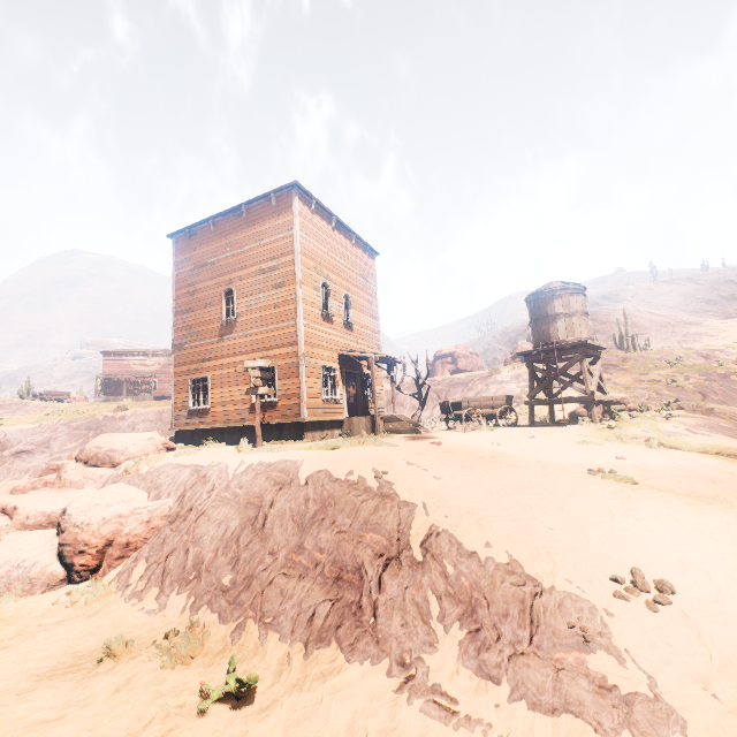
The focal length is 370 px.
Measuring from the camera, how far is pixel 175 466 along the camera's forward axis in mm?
10492

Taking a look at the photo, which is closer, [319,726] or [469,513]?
[319,726]

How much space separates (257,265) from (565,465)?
47.2ft

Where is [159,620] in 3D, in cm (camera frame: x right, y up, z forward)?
(-354, -426, 623)

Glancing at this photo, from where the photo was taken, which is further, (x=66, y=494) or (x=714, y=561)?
(x=66, y=494)

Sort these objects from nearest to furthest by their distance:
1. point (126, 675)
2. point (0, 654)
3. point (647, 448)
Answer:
point (126, 675), point (0, 654), point (647, 448)

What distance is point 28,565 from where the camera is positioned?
25.8 ft

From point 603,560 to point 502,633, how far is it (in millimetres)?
1928

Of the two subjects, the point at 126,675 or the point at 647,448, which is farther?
the point at 647,448

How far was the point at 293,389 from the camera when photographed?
1515cm

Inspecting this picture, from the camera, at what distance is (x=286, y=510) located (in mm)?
7207

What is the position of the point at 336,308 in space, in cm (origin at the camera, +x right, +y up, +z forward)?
(-156, 298, 1816)

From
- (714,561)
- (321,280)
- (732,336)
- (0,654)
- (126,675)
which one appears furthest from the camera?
(732,336)

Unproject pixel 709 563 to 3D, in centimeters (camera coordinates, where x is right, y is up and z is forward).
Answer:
(475, -271, 512)

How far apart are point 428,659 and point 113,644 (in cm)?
446

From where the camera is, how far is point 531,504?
6.81m

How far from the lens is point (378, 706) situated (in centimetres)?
395

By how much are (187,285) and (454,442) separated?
15191mm

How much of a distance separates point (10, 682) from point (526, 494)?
8.40 m

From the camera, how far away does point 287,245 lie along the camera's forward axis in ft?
52.5

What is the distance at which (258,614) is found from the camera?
5.59m

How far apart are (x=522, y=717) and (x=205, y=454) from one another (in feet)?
34.1

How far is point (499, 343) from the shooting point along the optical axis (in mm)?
68938
